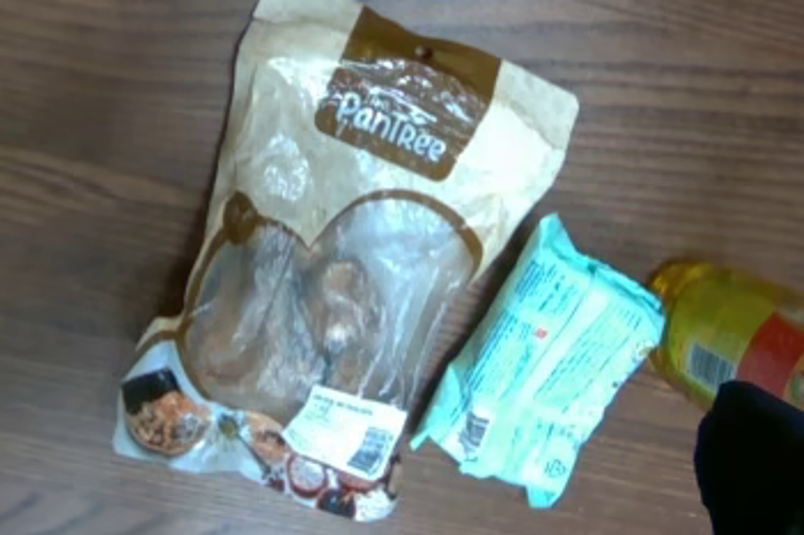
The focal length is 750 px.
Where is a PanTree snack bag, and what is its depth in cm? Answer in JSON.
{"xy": [398, 136], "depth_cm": 33.2}
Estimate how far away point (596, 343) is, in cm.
33.6
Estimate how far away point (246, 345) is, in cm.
31.7
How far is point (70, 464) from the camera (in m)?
0.358
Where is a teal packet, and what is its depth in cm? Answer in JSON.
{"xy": [573, 327], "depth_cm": 33.5}
